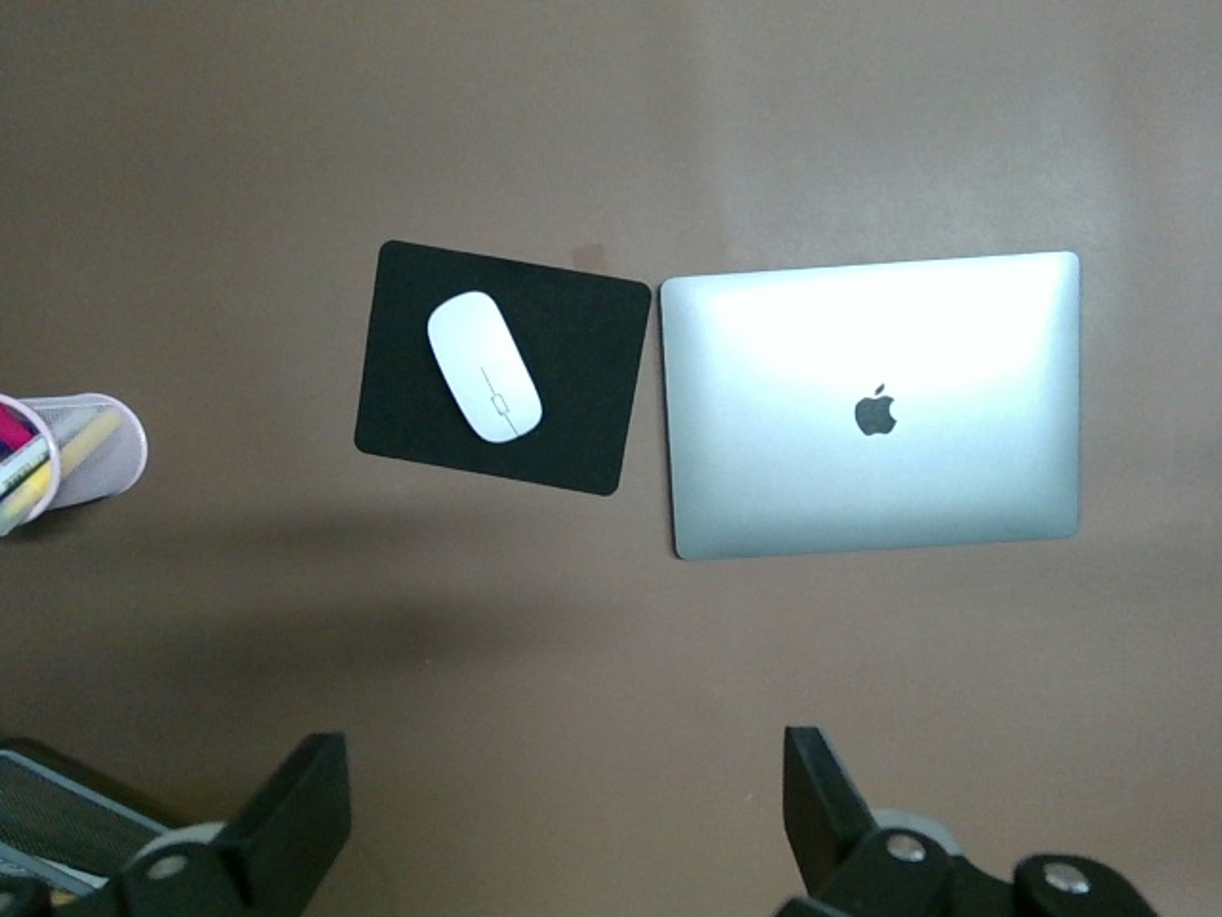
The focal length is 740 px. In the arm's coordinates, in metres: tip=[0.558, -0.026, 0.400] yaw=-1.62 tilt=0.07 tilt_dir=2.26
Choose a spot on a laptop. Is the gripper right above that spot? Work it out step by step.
Laptop: at (863, 405)
Going straight down, the gripper lands at: (630, 477)
Gap right in the picture ≈ 0.175 m
Gap up in the picture ≈ 0.051 m
Picture right, in the arm's axes = (cos(yaw), sin(yaw)) = (cos(-1.62), sin(-1.62)) = (-0.049, -0.999)
Picture up, in the arm's axes = (-sin(yaw), cos(yaw)) = (0.999, -0.049)
Move = gap right * picture right + gap up * picture up = 0.175 * (-0.049, -0.999) + 0.051 * (0.999, -0.049) = (0.042, -0.177) m
New position = tip + move = (0.558, -0.026) + (0.042, -0.177) = (0.600, -0.203) m
Distance to move = sqrt(0.042^2 + (-0.177)^2) = 0.182 m
Lined up (within 0.02 m)? 0.182 >= 0.02, so no
